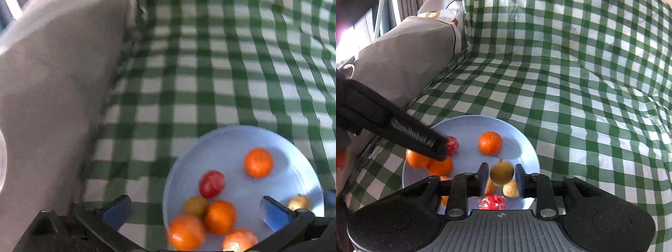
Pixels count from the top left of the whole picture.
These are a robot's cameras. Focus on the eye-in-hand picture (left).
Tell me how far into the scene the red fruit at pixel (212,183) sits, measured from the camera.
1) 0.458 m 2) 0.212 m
2) 0.212 m

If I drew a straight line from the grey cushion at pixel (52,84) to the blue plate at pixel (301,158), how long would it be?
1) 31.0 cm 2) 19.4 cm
1) 31.0 cm

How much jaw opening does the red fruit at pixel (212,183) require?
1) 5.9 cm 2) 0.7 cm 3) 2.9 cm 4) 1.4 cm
3) 2.9 cm

